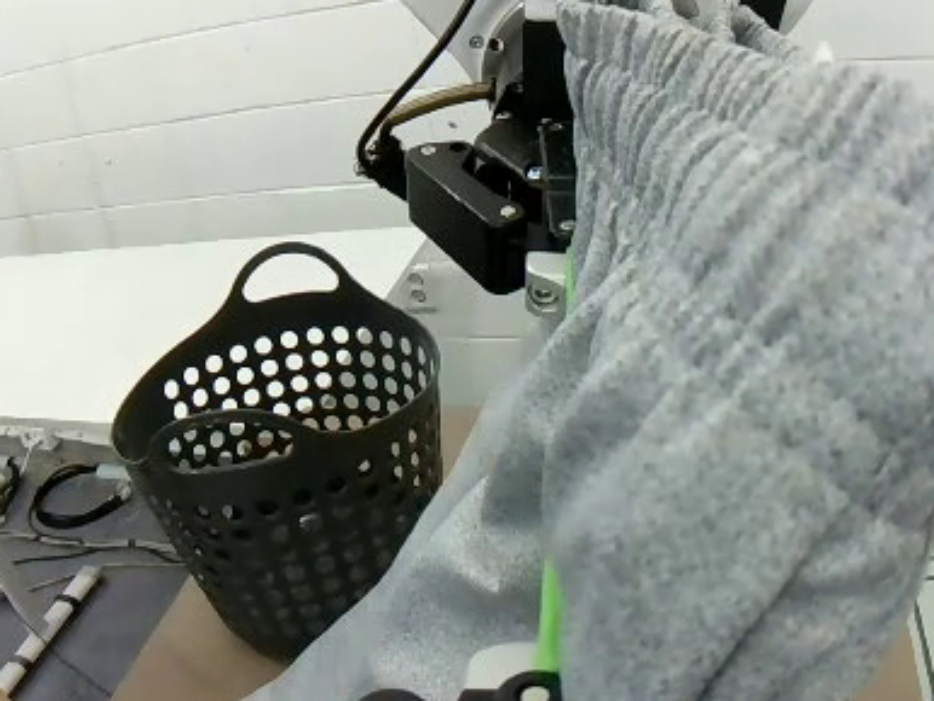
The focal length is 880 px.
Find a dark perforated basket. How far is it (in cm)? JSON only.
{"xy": [313, 484], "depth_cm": 52.4}
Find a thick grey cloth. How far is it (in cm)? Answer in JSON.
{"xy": [833, 279], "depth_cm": 7.4}
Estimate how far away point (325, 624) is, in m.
0.595
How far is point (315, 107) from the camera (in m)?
1.773
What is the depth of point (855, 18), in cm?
148.6
